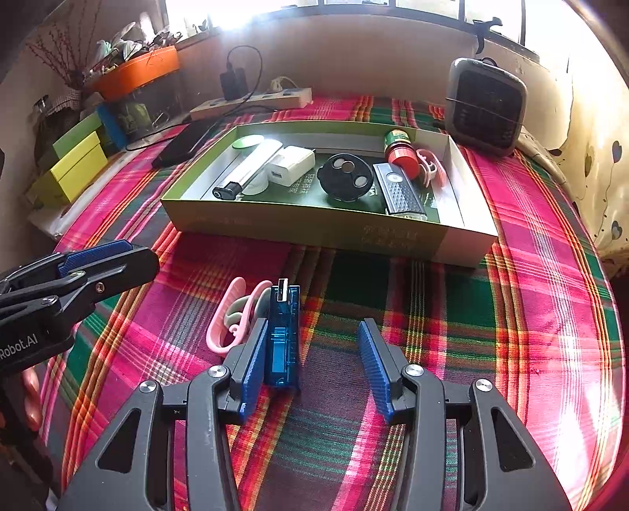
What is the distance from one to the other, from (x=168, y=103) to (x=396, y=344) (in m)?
0.71

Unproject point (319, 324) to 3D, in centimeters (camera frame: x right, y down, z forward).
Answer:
(0.3, 3.4, 13.3)

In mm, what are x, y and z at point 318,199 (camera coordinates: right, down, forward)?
(4, -52, 193)

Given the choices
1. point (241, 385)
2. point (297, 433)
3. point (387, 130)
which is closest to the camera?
point (241, 385)

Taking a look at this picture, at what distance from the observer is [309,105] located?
1.230 ft

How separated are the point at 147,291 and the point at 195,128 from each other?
32.5 cm

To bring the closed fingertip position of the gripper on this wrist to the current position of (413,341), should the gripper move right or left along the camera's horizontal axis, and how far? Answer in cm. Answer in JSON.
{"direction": "right", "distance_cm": 5.5}

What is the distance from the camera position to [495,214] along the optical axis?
17.7 cm

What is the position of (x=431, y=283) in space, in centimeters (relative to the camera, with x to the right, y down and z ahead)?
(7.6, 1.2, 14.2)

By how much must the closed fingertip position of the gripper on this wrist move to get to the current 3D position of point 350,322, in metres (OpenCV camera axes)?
(0.020, -0.004, 0.003)

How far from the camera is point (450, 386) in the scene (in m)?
0.07

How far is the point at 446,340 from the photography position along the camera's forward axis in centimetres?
11.9

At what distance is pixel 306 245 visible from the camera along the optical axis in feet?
0.55

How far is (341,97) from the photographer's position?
40.1cm

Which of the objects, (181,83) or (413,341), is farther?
(181,83)

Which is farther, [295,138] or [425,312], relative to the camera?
[295,138]

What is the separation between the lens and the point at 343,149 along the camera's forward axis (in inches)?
9.31

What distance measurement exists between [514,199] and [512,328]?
0.16 meters

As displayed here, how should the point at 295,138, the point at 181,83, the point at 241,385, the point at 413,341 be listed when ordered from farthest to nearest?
the point at 181,83 > the point at 295,138 > the point at 413,341 > the point at 241,385

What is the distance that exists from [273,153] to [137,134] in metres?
0.52

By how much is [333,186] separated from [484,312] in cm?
14.5

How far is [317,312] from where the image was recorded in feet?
0.45

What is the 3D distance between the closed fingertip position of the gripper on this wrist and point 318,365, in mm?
20

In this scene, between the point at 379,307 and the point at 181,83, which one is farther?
the point at 181,83

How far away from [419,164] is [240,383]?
8.67 inches

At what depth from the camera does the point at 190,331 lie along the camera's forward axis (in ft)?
0.44

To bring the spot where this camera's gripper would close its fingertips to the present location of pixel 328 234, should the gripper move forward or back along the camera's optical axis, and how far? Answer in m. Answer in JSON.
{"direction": "forward", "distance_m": 0.021}
